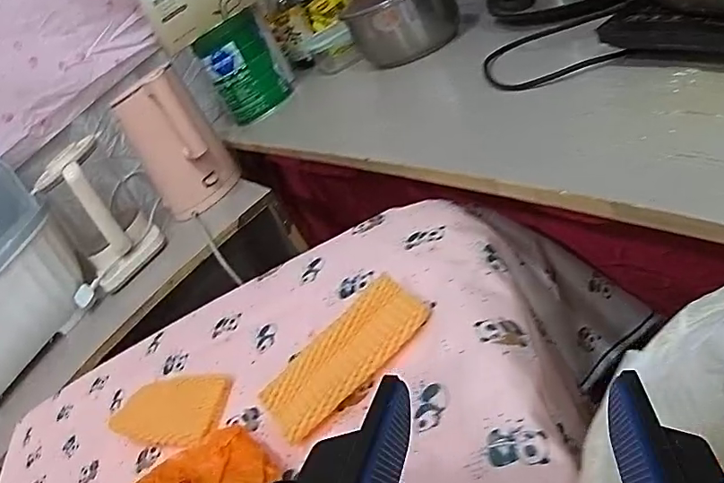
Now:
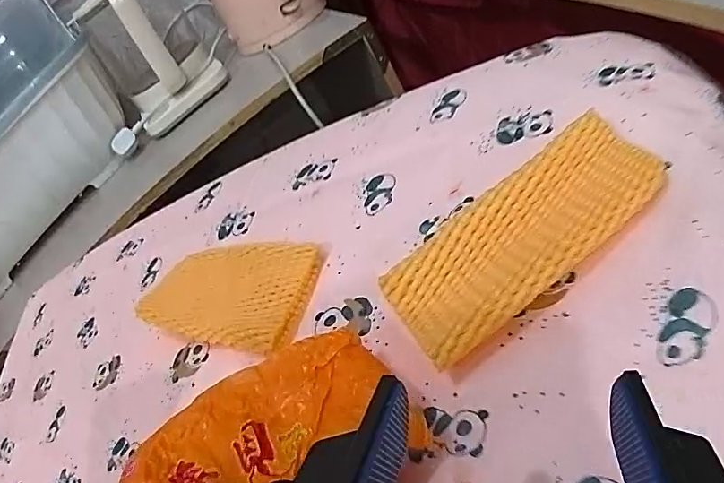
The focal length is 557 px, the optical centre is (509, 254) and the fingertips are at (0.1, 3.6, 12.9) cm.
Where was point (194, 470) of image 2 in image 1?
out of view
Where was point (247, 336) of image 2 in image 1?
[184, 437]
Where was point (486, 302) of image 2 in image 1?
[317, 402]
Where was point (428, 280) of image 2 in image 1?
[287, 391]
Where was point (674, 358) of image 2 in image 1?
[422, 428]
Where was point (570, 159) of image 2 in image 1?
[370, 308]
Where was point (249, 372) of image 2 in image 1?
[181, 454]
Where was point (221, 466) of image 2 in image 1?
out of view
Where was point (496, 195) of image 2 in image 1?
[325, 336]
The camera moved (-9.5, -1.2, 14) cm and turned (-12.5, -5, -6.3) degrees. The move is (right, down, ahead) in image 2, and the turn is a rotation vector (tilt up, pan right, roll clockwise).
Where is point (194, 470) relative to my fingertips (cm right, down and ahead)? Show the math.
Match in image 1: out of view, so can't triangulate
Depth ≈ 18.7 cm
Right of the camera ≈ -12.7 cm
Down from the camera ≈ 8.8 cm
From the fingertips = (right, down, depth) - fingertips = (-12.7, 8.8, 18.7) - (0.1, 3.6, 12.9) = (-12.8, 5.2, 5.8) cm
Between the fingers? no
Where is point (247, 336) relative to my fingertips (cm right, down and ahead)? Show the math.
Match in image 1: (184, 437)
Lens distortion: too large to triangulate
Depth ≈ 27.7 cm
Right of the camera ≈ -14.2 cm
Down from the camera ≈ 4.5 cm
From the fingertips = (right, down, depth) - fingertips = (-14.2, 4.5, 27.7) - (0.1, 3.6, 12.9) = (-14.3, 0.9, 14.8) cm
Between the fingers? no
